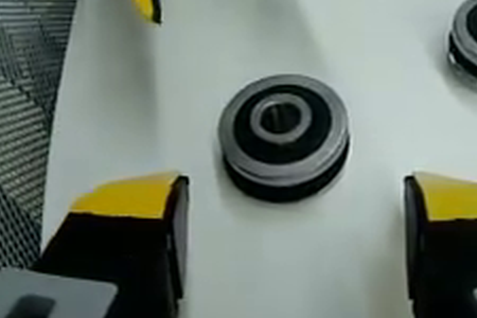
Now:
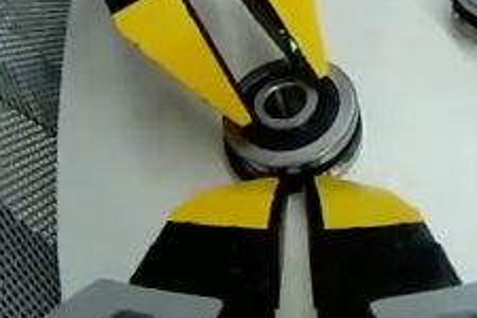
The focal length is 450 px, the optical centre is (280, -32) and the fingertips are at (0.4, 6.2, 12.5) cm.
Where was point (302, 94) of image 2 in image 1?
[297, 114]
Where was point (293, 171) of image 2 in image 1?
[281, 185]
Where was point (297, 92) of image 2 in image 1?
[294, 111]
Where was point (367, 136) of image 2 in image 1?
[353, 161]
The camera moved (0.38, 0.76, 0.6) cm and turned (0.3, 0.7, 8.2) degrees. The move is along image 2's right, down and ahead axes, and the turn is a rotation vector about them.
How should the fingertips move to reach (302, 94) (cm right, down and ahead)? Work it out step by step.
In image 1: (297, 114)
Lens distortion: too large to triangulate
Depth by eye: about 13.1 cm
Right of the camera = (x - centre x) * depth / focal length = (302 - 280) * 13.1 / 450 = 0.6 cm
Down from the camera = (y - centre y) * depth / focal length = (94 - (-32)) * 13.1 / 450 = 3.7 cm
From the fingertips = (right, down, depth) - fingertips = (0.6, 3.7, 13.1) - (0.4, 6.2, 12.5) = (0.2, -2.5, 0.6) cm
If I closed now, would that point be between the fingertips? no
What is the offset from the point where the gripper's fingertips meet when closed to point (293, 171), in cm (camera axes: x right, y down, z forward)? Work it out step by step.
In image 1: (281, 185)
Lens distortion: too large to triangulate
Depth by eye: about 11.7 cm
Right of the camera: about 0.4 cm
Down from the camera: about 5.7 cm
From the fingertips = (right, down, depth) - fingertips = (0.4, 5.7, 11.7) - (0.4, 6.2, 12.5) = (0.0, -0.5, -0.8) cm
If I closed now, would that point be between the fingertips? yes
